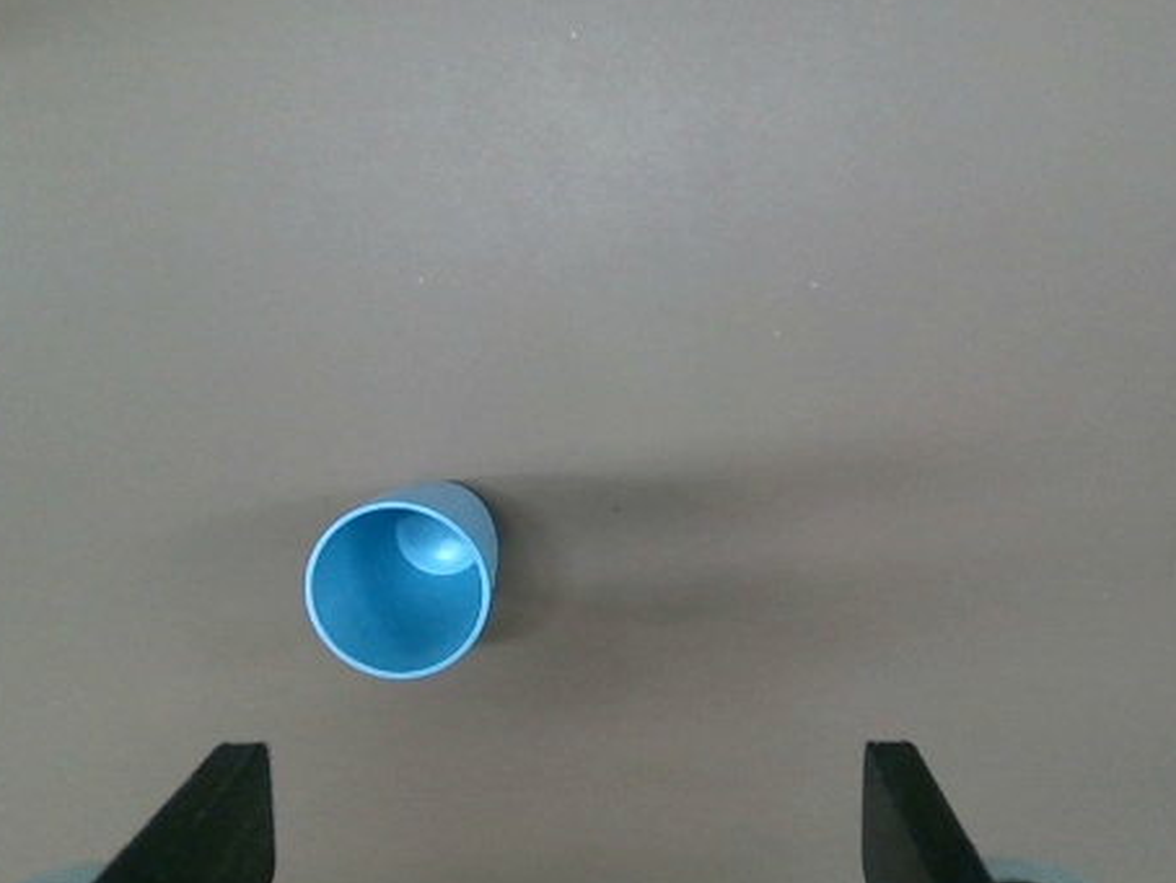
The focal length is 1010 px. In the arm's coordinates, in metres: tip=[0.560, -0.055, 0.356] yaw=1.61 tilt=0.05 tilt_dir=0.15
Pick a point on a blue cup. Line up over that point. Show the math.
Blue cup: at (400, 578)
Where the gripper would land: (612, 405)
Gap right in the picture ≈ -0.108 m
Gap up in the picture ≈ -0.082 m
Picture right, in the arm's axes = (cos(yaw), sin(yaw)) = (cos(1.61), sin(1.61)) = (-0.039, 0.999)
Picture up, in the arm's axes = (-sin(yaw), cos(yaw)) = (-0.999, -0.039)
Move = gap right × picture right + gap up × picture up = -0.108 × (-0.039, 0.999) + (-0.082) × (-0.999, -0.039) = (0.086, -0.105) m
Goal = tip + move = (0.560, -0.055) + (0.086, -0.105) = (0.646, -0.160) m
Length of the move = √(0.086² + (-0.105)²) = 0.136 m
Lined up before the move (within 0.02 m)? 0.136 ≥ 0.02, so no
